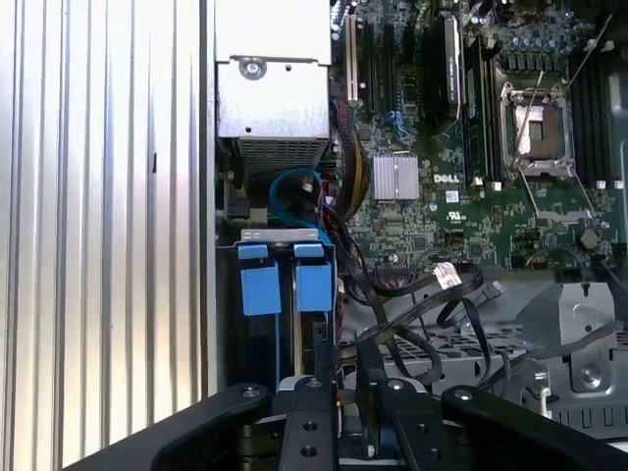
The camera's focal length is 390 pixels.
depth to pixel <504, 338> - 35.9 centimetres.
depth to the motherboard at <471, 167> - 37.2 centimetres.
depth to pixel <556, 163> - 39.0 centimetres.
depth to pixel <444, 278> - 24.8 centimetres.
depth to pixel <250, 399> - 10.5 centimetres.
depth to pixel <518, 222> - 38.7 centimetres.
nearer of pixel <211, 450> and pixel <128, 270> - Pixel <211, 450>.
